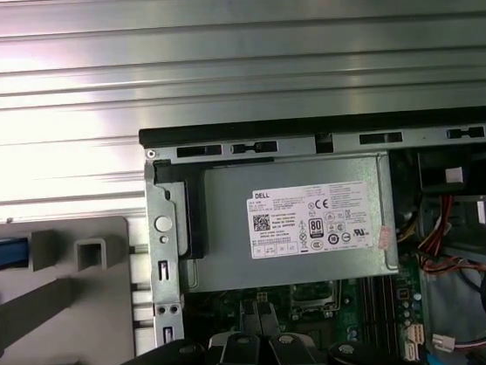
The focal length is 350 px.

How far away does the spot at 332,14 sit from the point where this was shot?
394 millimeters
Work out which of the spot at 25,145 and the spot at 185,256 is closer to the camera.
The spot at 185,256
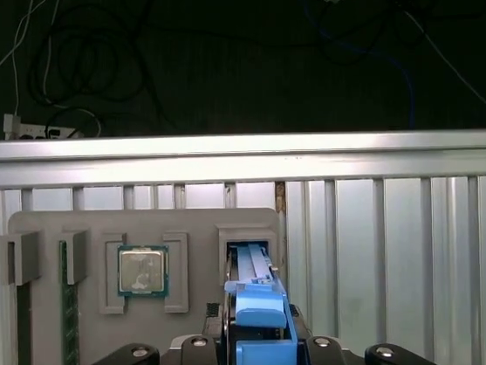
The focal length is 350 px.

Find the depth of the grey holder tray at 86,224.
259 millimeters
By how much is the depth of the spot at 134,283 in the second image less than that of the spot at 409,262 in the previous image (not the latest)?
111 millimeters
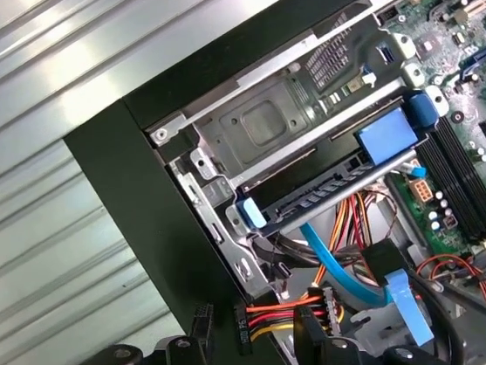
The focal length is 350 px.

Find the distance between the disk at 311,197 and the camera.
192 millimeters
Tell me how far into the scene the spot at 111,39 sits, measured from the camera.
332 millimeters
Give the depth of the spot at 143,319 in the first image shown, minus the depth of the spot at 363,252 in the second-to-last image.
82 millimeters
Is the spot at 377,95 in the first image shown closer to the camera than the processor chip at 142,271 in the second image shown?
No
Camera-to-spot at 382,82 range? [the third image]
198 millimeters
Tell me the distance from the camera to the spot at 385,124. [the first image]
215 millimeters
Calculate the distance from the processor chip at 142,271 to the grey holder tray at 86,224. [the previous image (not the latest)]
56 millimeters
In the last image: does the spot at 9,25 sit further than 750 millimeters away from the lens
No
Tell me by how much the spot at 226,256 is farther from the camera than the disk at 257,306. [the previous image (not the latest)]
109 millimeters
